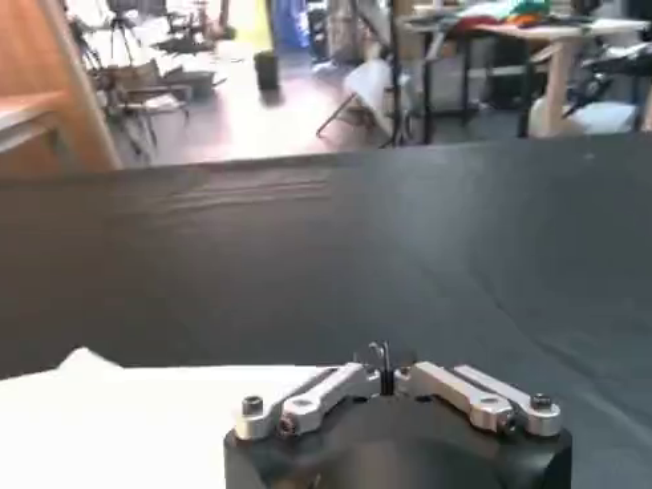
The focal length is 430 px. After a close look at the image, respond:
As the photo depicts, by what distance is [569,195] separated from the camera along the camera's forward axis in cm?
33.4

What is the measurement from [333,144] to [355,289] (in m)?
2.92

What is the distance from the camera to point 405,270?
27.5cm

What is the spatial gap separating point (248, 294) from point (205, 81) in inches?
208.25

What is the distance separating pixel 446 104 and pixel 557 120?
7.380 feet

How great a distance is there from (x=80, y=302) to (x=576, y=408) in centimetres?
29.1

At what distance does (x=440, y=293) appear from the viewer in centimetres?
25.2

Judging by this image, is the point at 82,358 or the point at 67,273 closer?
the point at 82,358

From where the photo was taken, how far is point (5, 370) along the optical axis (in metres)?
0.24

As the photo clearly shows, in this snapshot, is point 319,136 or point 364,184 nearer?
point 364,184

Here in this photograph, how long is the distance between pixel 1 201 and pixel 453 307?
462 mm

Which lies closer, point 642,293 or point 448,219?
point 642,293

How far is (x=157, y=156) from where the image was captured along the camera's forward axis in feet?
10.79

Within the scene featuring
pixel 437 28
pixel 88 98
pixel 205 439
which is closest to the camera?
pixel 205 439

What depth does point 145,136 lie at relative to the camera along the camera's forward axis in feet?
12.16

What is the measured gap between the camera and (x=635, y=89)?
255.1 centimetres

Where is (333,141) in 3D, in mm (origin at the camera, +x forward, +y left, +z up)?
(3153, -65, 743)

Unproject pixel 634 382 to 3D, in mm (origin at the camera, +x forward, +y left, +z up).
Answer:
(182, -139, -62)

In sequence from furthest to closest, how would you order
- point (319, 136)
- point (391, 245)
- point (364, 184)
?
point (319, 136)
point (364, 184)
point (391, 245)

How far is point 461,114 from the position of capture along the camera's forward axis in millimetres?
3438

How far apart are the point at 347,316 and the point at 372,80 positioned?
3.24 meters

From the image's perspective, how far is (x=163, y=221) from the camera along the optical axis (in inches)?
14.78

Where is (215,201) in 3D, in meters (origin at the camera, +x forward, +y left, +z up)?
(0.398, 0.098, 0.039)
